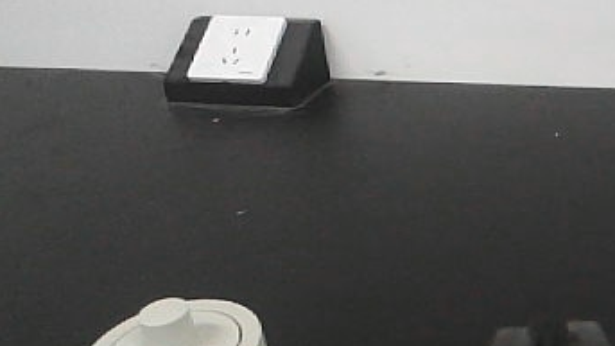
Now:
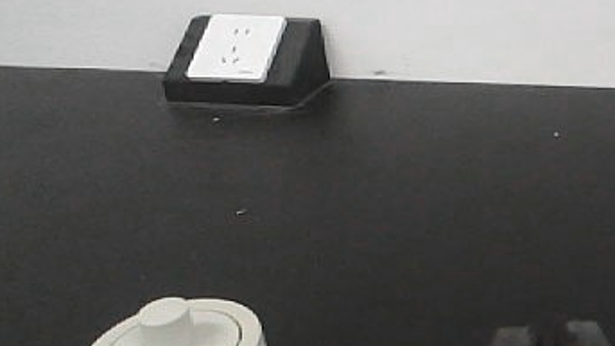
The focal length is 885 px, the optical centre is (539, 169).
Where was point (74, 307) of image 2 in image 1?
[74, 308]
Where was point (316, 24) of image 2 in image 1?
[316, 24]
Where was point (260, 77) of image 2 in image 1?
[261, 78]
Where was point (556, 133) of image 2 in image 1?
[557, 134]
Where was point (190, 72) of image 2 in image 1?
[191, 73]
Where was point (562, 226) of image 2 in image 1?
[562, 227]
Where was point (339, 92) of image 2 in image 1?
[340, 93]
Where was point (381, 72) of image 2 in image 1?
[381, 73]
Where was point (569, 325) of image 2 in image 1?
[569, 325]
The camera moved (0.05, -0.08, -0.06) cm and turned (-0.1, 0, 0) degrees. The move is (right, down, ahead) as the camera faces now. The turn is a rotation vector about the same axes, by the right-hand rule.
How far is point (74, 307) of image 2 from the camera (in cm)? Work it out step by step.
In image 1: (74, 308)
Lens distortion: small
Corrected for the turn = (74, 308) rotated by (0.1, 0, 0) degrees = (74, 306)
Shift in y = 306 − 307 = -1 px, too small to triangulate
Estimated depth ≈ 59.5 cm
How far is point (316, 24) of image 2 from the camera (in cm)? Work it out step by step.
In image 1: (316, 24)
Lens distortion: small
Corrected for the turn = (316, 24) rotated by (0.1, 0, 0) degrees = (316, 22)
Shift in y = 22 − 24 = -2 px, too small to triangulate
Estimated depth ≈ 94.6 cm
